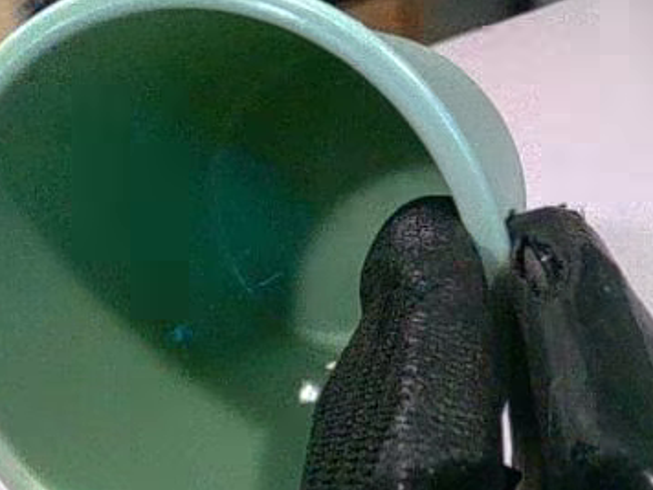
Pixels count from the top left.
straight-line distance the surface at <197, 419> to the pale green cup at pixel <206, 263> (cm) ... 3.5
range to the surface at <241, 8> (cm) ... 8.6
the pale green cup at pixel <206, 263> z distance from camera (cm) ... 16.0
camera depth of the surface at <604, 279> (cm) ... 7.1
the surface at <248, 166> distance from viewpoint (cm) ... 16.0
